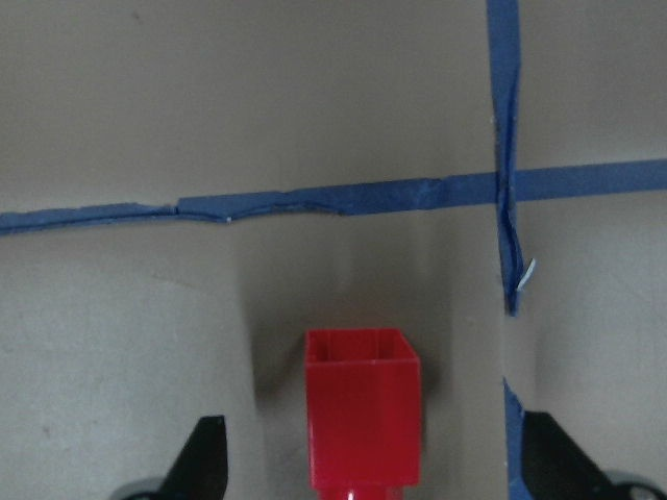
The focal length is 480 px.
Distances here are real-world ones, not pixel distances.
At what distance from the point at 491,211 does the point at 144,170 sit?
0.11 m

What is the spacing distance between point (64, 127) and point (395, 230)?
0.358 ft

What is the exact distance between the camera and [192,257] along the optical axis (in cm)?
15.7

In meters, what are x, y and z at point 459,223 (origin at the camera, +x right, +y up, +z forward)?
(0.041, 0.009, 0.161)

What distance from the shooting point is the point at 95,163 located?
15.2 cm

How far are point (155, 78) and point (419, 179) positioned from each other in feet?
0.29

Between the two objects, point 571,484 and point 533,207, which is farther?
point 533,207

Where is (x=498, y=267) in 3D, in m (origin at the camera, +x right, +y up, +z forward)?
(0.055, -0.006, 0.163)

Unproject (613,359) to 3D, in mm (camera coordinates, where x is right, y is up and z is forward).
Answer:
(97, -39, 170)

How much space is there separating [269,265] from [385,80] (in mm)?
70

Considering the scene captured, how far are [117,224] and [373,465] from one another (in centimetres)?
10.7

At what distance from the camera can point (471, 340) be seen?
16.6 centimetres

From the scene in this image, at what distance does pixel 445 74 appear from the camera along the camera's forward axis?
15.4cm

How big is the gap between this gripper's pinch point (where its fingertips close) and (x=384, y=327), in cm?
3.2

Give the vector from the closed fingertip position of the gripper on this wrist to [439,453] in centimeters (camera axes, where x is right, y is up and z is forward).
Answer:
(2.5, -1.4, 1.0)

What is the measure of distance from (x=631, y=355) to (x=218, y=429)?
142 millimetres

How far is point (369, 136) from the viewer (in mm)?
155

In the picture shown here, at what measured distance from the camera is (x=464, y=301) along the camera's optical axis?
0.537ft

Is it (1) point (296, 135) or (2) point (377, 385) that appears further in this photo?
(1) point (296, 135)

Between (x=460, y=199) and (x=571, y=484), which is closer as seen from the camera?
(x=571, y=484)

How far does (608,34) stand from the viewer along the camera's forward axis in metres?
0.16

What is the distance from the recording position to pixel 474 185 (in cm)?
15.9

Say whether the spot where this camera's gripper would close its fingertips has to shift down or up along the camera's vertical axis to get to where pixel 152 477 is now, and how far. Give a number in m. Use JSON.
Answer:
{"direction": "down", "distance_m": 0.020}

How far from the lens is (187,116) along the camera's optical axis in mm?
152

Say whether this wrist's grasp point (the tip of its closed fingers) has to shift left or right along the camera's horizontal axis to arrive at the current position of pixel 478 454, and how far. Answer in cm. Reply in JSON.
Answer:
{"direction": "right", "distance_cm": 3.9}
